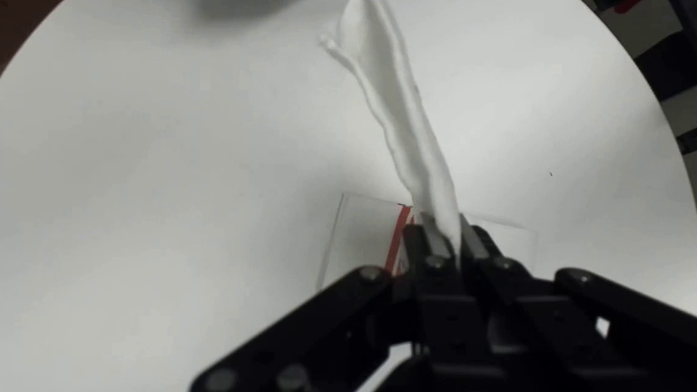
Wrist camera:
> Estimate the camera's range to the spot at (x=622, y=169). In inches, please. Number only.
20.8
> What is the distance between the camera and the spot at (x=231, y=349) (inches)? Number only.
21.0
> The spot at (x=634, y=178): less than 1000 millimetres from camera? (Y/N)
Y.
